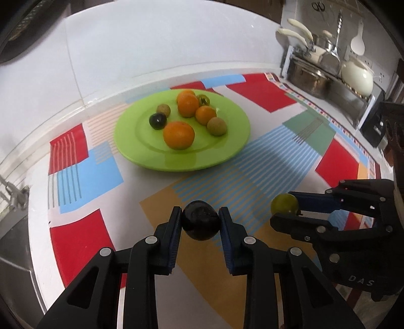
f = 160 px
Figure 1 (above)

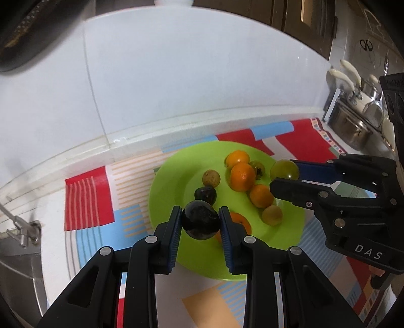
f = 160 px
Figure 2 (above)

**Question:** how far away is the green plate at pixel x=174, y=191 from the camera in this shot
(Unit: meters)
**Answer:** Approx. 0.204 metres

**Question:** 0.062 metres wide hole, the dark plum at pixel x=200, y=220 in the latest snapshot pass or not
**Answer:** Yes

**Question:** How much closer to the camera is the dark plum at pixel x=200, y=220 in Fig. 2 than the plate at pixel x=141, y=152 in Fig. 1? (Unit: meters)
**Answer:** 0.094 metres

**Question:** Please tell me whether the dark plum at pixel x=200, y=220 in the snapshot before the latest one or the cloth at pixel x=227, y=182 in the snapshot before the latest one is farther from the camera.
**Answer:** The cloth

